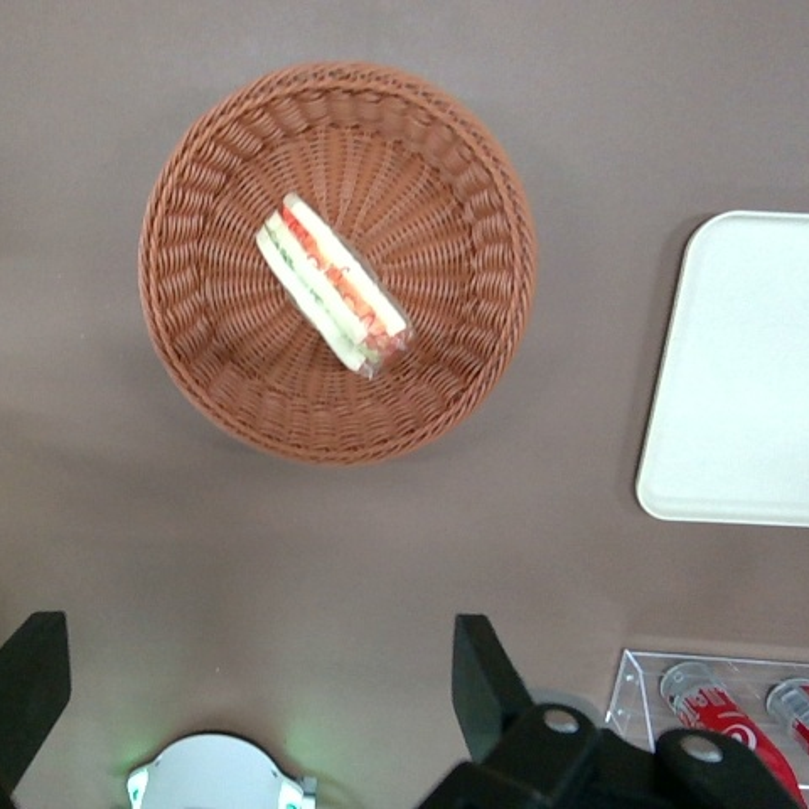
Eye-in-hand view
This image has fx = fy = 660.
From the tips of the fingers, how far forward along the approach axis is the basket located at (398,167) in mm? Return JSON. -> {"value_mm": 368}
Measure how far the basket sits above or below the gripper's centerline in the wrist view. Report lengths in mm. Return JSON. Use signs: + is up. -> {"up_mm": 181}
How far must I translate sideways so my jaws align with the basket in mm? Return JSON. Use signs: + is right. -> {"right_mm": 78}
